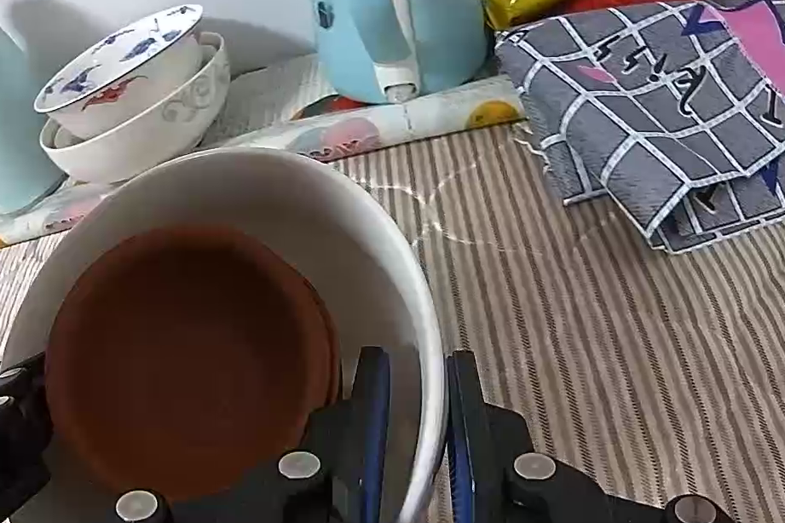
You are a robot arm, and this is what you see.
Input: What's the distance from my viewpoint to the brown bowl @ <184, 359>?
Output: 124 millimeters.
